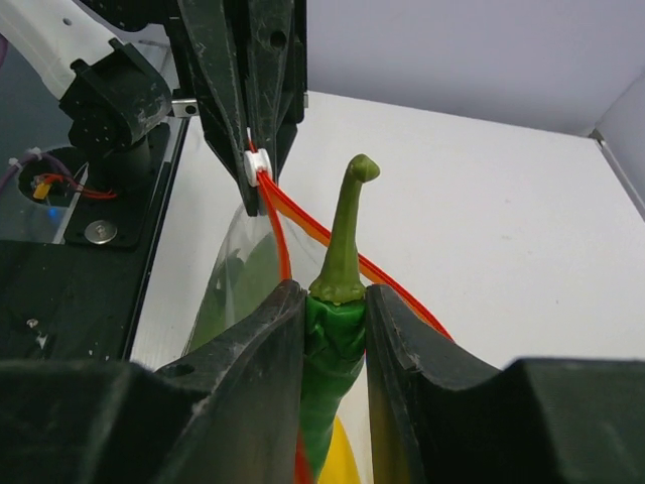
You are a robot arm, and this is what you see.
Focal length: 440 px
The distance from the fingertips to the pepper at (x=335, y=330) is 0.02 metres.
